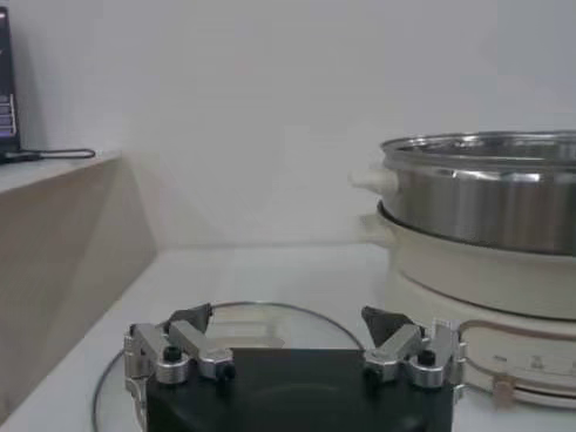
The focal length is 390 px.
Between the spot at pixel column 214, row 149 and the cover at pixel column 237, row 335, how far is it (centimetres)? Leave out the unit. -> 37.3
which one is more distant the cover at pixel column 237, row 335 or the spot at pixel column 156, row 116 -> spot at pixel column 156, row 116
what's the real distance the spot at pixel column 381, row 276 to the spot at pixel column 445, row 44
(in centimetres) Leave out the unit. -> 40.5
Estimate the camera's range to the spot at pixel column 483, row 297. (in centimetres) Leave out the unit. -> 34.0
